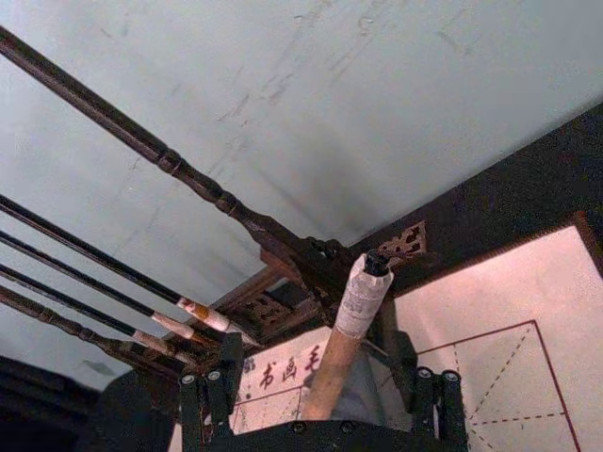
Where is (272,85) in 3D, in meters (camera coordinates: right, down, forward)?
(-0.021, -0.110, 0.289)

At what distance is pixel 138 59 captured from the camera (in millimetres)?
287

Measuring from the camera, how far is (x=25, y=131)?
1.158 feet

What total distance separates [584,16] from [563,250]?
0.147 metres

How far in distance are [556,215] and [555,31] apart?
11.8cm

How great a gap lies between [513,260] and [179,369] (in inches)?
13.33

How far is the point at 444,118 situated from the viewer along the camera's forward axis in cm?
28.9

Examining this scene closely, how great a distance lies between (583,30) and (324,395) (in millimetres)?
272

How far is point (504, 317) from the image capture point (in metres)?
0.224

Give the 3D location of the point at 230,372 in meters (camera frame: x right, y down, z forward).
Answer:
(-0.027, 0.057, 0.144)

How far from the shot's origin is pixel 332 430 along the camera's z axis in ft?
0.325

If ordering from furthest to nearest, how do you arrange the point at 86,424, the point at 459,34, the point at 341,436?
the point at 86,424, the point at 459,34, the point at 341,436

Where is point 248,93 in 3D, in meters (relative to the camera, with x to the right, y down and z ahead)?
(-0.041, -0.106, 0.296)

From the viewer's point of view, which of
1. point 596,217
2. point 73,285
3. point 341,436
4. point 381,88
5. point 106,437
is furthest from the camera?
point 106,437

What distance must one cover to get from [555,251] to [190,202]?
12.76 inches

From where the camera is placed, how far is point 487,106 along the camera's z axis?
278mm

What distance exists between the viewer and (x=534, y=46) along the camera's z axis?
0.803ft

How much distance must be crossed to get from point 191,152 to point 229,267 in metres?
0.175

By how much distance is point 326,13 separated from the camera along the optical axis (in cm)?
24.7

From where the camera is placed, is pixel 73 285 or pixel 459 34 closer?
pixel 459 34

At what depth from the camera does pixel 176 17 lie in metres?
0.260

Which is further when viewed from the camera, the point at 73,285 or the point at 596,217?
the point at 73,285

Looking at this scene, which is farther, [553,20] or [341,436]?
[553,20]
